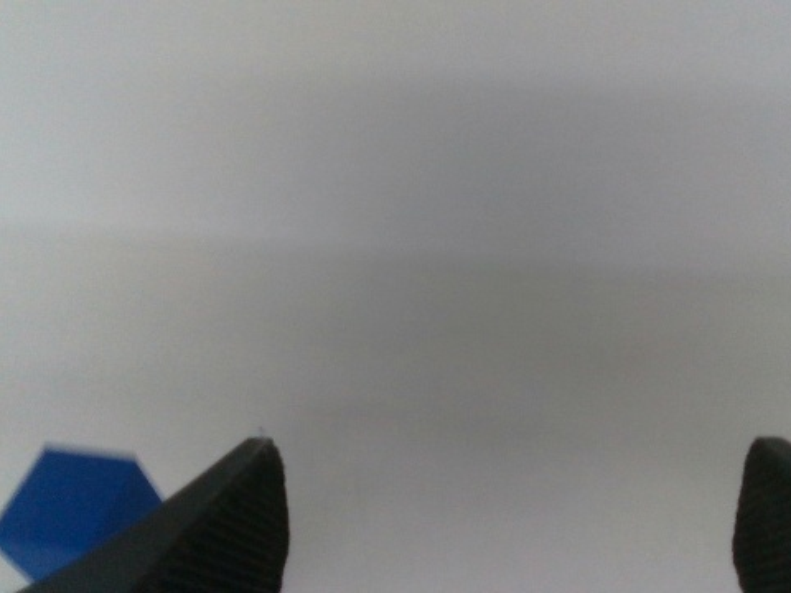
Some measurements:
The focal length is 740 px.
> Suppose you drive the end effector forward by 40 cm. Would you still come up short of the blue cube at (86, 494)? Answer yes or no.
no
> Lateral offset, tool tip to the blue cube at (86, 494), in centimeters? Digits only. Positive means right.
-18.8
